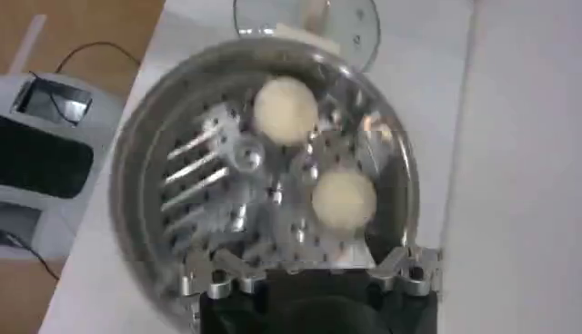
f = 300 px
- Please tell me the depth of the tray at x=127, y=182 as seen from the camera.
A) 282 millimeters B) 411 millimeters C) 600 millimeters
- A
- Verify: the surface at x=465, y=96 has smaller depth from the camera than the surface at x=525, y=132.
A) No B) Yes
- A
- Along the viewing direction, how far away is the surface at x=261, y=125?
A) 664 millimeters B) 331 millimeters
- B
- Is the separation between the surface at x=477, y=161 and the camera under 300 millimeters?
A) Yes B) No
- B
